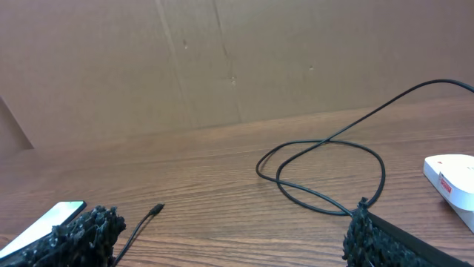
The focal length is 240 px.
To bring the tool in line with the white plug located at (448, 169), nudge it right.
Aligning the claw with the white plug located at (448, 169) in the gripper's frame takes 25 cm to the right and 8 cm down.
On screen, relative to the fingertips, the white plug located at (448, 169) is higher.
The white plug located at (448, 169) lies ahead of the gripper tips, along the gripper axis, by 17 cm.
